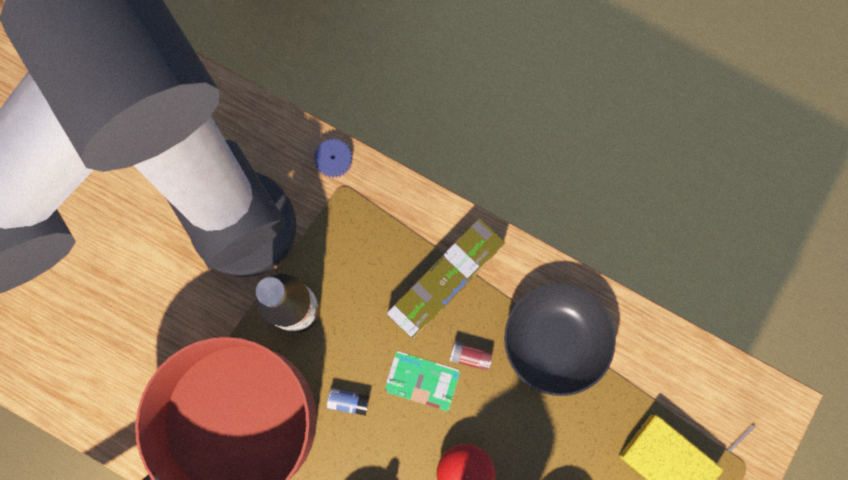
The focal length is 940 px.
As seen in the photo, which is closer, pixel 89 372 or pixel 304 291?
pixel 304 291

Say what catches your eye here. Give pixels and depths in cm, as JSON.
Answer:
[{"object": "card", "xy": [422, 381], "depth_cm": 120.9}]

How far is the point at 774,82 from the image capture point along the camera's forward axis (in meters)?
2.048

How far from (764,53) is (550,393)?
48.00 inches

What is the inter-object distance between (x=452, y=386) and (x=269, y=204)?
33.9 cm

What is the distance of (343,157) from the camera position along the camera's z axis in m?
1.239

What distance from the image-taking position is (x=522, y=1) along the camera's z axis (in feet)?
6.802

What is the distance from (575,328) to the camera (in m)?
1.218

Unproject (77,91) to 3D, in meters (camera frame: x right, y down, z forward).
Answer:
(-0.221, -0.095, 0.601)

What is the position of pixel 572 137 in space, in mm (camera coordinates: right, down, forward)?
(319, -220, 2026)

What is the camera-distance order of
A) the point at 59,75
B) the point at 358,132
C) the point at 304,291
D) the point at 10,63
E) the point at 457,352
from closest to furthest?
the point at 59,75, the point at 304,291, the point at 457,352, the point at 10,63, the point at 358,132

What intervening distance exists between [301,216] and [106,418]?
0.358 metres

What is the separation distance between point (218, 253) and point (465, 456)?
382 mm

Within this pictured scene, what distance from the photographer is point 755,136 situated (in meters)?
2.029

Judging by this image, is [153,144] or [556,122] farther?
[556,122]

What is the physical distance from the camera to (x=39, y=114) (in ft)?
2.132

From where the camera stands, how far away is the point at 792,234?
6.548 feet

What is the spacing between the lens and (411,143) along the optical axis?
2021 mm
